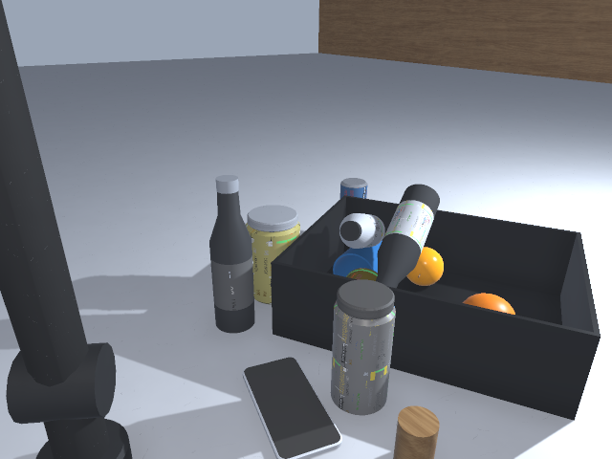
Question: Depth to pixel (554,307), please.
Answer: 781 mm from the camera.

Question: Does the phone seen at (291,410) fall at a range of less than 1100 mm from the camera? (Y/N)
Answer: Y

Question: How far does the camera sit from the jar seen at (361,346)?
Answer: Roughly 523 mm.

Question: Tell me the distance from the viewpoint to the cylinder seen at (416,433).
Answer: It's about 473 mm away.

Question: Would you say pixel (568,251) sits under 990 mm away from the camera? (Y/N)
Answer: Y

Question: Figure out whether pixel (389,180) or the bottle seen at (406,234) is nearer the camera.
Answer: The closer one is the bottle seen at (406,234).

